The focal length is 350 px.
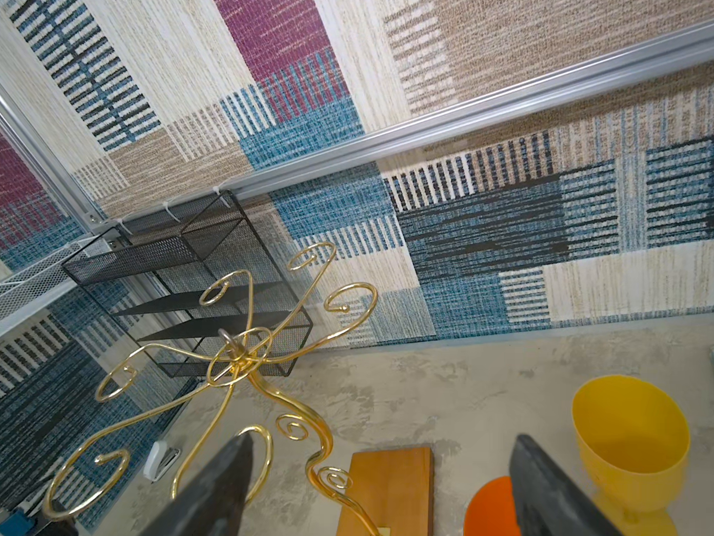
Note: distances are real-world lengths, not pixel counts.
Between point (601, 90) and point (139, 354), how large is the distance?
3.202ft

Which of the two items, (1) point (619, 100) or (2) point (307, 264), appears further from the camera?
(2) point (307, 264)

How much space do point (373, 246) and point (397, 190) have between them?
113 millimetres

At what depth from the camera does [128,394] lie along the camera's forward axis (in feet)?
2.729

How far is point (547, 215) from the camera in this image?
0.519 m

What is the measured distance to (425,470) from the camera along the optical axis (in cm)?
47.4

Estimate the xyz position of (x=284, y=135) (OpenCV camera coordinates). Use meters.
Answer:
(-0.113, -0.197, 0.567)

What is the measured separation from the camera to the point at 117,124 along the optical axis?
645 millimetres

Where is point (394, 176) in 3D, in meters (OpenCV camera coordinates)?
(0.061, -0.137, 0.559)

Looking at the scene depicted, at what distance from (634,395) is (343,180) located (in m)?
0.460

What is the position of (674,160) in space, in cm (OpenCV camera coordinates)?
(41.3, -13.0, 43.0)

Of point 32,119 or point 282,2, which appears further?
point 32,119

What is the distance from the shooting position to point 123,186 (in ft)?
2.394

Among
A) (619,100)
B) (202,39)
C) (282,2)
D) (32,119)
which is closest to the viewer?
(619,100)

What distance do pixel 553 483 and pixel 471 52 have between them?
0.481m

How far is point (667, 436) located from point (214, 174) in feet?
2.266

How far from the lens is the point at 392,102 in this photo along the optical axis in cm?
49.5

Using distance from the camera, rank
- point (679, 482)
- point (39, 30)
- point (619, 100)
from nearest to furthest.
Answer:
1. point (679, 482)
2. point (619, 100)
3. point (39, 30)

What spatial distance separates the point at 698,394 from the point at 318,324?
0.633 metres

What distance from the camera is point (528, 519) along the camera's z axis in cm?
8.5

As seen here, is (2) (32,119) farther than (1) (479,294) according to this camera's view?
Yes

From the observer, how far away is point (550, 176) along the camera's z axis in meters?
0.490

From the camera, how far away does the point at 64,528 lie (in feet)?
0.944
